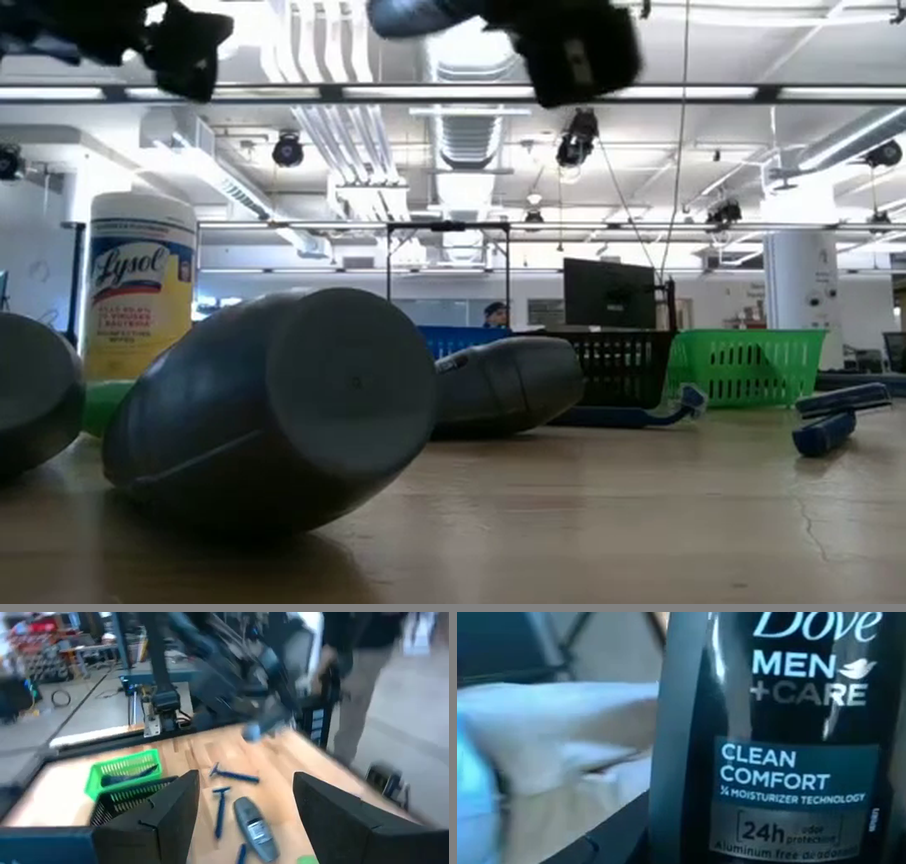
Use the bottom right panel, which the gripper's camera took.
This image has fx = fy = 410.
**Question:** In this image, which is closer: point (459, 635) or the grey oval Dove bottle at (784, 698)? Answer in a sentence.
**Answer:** That would be the grey oval Dove bottle at (784, 698).

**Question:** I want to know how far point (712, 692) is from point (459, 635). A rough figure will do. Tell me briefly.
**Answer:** Looks like 241 centimeters.

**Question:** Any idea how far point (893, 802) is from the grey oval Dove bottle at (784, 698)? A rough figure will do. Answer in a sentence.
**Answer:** It comes to 3 centimeters.

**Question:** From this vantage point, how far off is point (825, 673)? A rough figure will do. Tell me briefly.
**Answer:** 6 centimeters, roughly.

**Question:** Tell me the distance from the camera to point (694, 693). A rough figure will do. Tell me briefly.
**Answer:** Looks like 6 centimeters.

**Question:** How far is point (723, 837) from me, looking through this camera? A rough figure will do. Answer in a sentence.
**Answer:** The camera is 7 centimeters from point (723, 837).

